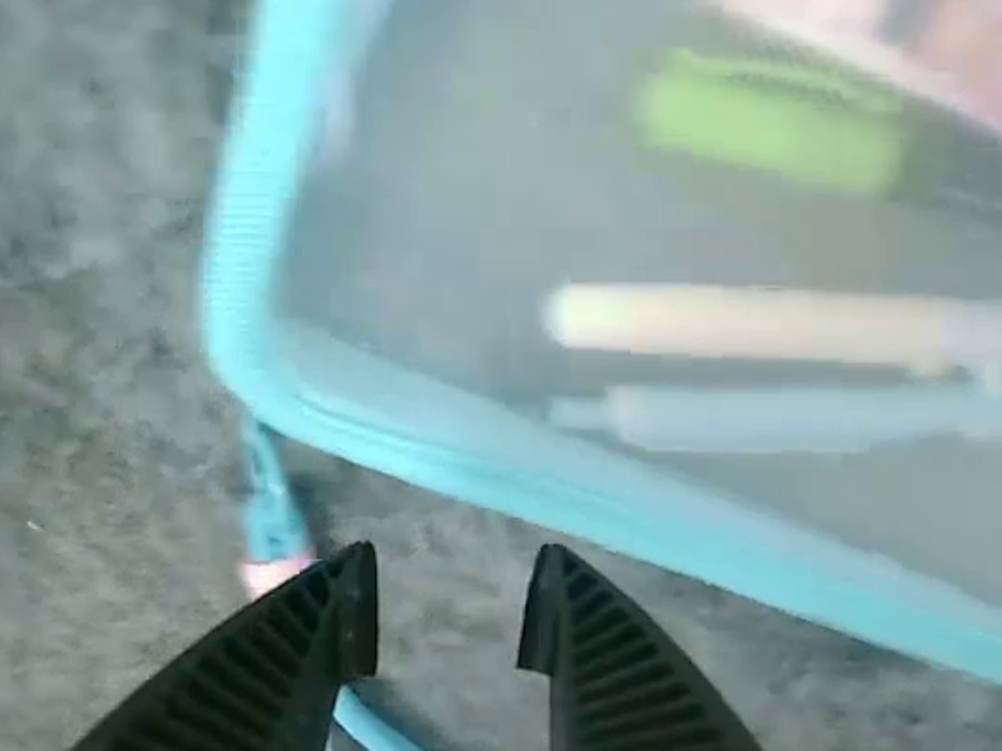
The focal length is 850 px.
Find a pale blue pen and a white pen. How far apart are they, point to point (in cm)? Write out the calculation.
Pale blue pen: pixel (758, 416), depth ≈ 16.4 cm
White pen: pixel (758, 320), depth ≈ 15.6 cm
Offset across the image ≈ 1.8 cm
Depth offset = 16.4 − 15.6 = 0.8 cm
Total distance = √(offset across the image² + depth offset²) = √(1.8² + 0.8²) = 2.0 cm
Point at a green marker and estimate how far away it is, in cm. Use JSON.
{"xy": [769, 119], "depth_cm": 14.2}
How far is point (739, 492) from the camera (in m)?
0.171
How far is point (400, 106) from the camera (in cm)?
14.1
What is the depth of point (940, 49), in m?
0.138
